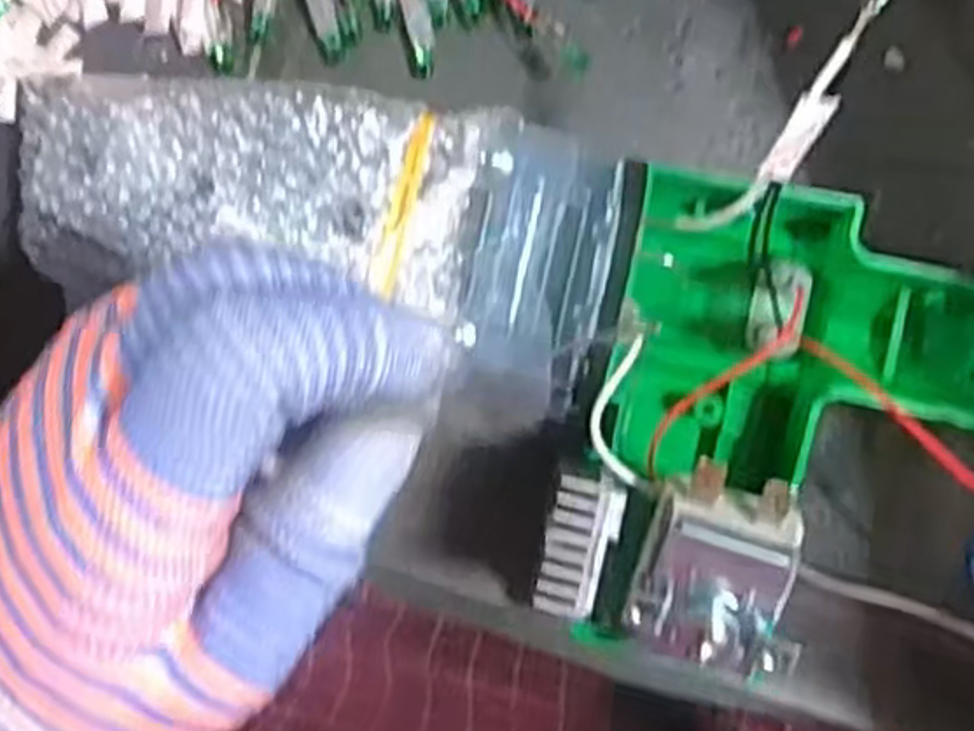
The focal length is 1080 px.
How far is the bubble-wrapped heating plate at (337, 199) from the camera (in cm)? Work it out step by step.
Edge pixels: (16, 118), (603, 313)
Real span ≈ 16.1 cm
Apparent span = √((603 - 16)² + (313 - 118)²) = 619 px
Distance from the camera = focal length · real span / apparent span = 1080 · 16.1 / 619 = 28.1 cm
